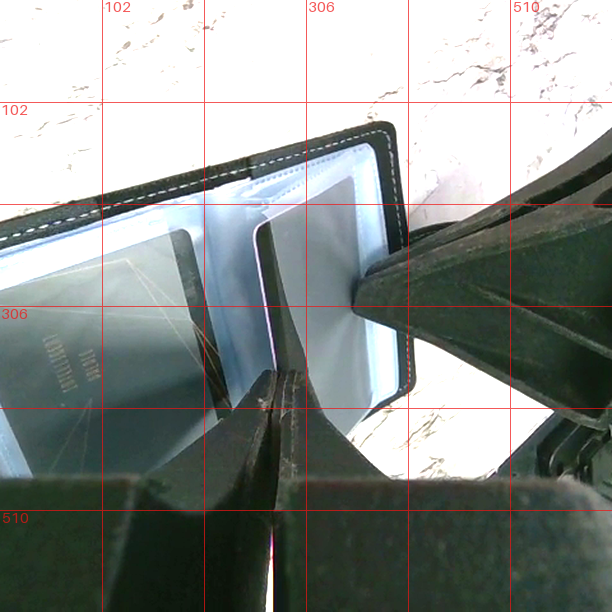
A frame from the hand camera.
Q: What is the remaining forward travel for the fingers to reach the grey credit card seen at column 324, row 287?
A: 1.3 inches
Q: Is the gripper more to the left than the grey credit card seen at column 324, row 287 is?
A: yes
